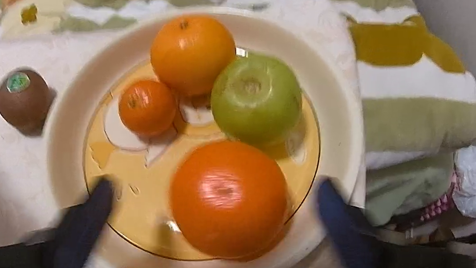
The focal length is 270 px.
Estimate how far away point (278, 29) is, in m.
0.190
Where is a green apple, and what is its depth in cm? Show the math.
Position in the image: (255, 101)
Opposite edges: (213, 87), (300, 112)
Span in the image = √((300 - 213)² + (112 - 87)²) = 91 px
Actual span ≈ 5.0 cm
Depth = focal length × actual span / span in the image = 270 × 5.0 / 91 = 14.8 cm
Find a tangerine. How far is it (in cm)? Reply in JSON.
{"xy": [228, 191], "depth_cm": 10.7}
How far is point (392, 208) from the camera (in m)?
0.410
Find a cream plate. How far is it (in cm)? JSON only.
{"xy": [124, 262], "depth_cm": 11.8}
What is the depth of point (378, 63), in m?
0.334
